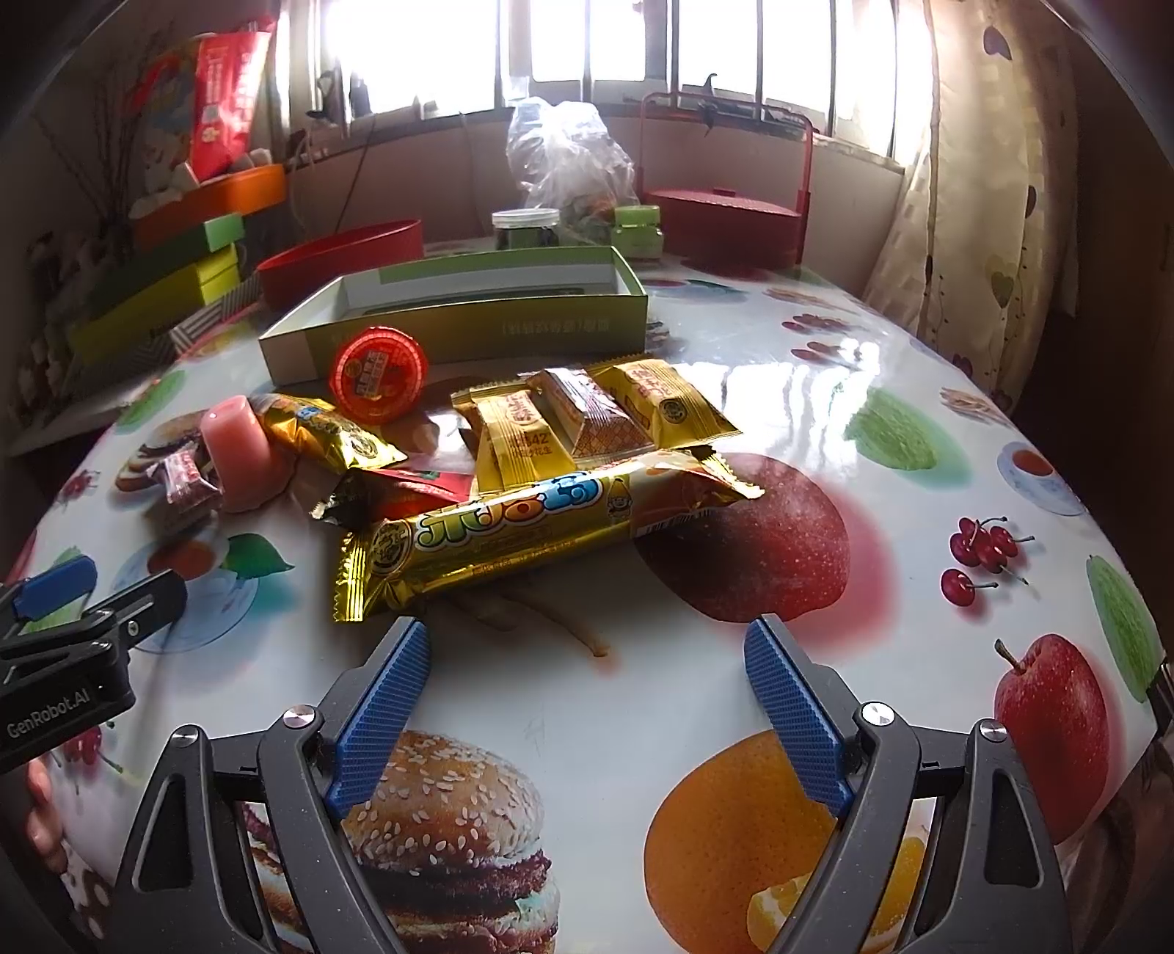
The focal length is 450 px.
Which half of the photo, right or left, would you crop off to get rid of the long gold snack bar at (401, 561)? left
By the rule that equal-sized things look smaller with distance, which of two equal-sized objects at these positions would seem largest, the jar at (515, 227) or the long gold snack bar? the long gold snack bar
If the true camera distance of the long gold snack bar were mistakenly recorded as the distance of the jar, would the recorded value for the jar be too high or too low? too low
